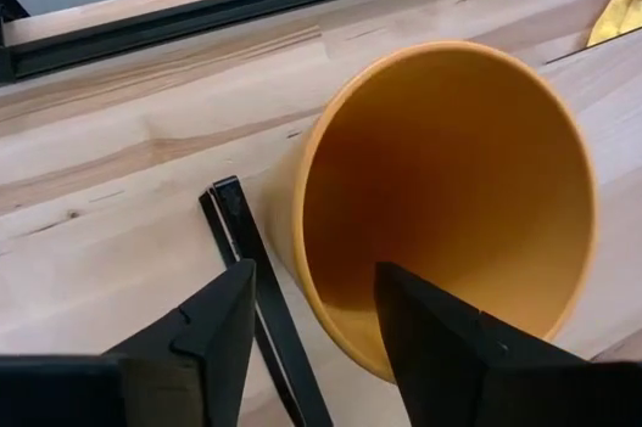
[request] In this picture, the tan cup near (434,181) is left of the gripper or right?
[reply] Right.
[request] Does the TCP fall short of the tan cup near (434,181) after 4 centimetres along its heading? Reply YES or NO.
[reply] YES.
